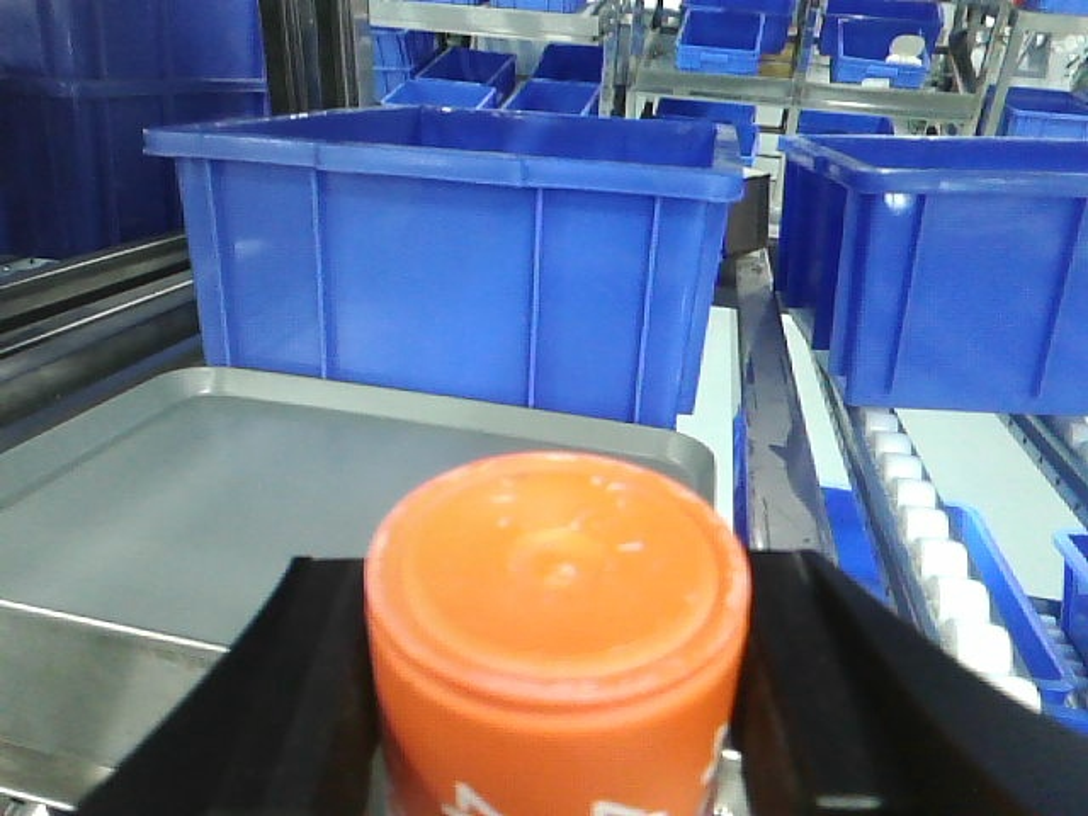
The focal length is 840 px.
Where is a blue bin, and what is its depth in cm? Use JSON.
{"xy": [500, 255], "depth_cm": 50.5}
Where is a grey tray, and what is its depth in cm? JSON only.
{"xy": [160, 510], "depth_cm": 42.5}
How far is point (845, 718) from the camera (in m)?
0.091
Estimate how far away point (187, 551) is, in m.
0.394
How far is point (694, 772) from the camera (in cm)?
9.3
